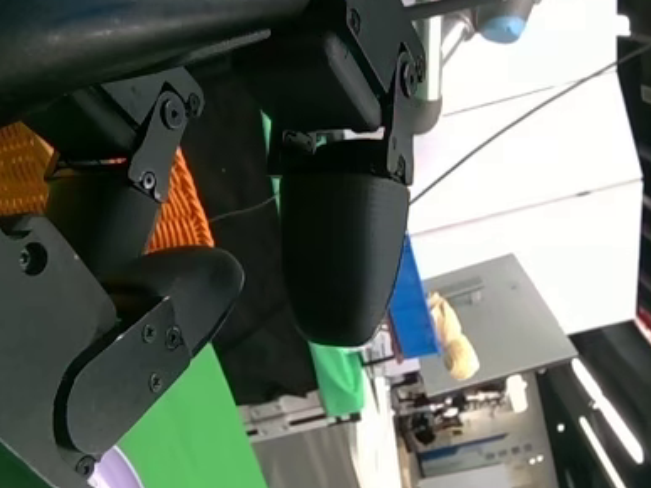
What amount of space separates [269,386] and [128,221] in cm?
114.4

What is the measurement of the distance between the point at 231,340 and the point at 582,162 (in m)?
1.561

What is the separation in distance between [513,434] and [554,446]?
35.5cm

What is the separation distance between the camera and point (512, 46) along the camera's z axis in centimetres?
204.8

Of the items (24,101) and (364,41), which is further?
(364,41)

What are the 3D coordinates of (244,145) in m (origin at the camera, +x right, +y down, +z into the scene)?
(-0.132, -0.162, 1.072)

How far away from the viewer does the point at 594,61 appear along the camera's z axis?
2.110 meters

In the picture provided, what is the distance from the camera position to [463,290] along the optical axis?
186.6 cm

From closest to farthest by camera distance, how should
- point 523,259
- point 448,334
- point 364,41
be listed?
1. point 364,41
2. point 448,334
3. point 523,259

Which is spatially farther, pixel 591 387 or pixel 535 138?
pixel 591 387

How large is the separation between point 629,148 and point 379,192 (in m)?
2.386

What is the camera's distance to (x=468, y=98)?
212.0cm

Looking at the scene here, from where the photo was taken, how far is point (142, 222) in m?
0.129

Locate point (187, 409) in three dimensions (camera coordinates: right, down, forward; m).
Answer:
(-0.135, 0.162, 0.661)

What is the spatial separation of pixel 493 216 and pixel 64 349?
2.326m

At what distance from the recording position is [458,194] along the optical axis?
2.275 m

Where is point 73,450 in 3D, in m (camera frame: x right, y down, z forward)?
(-0.033, 0.027, 0.088)

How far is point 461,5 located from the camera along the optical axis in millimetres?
978

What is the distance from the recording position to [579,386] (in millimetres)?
5377

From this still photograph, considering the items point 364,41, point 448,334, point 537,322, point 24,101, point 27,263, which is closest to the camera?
point 24,101

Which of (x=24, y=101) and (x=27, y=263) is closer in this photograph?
(x=24, y=101)

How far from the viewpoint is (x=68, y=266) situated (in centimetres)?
8.6

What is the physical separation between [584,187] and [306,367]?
4.884ft
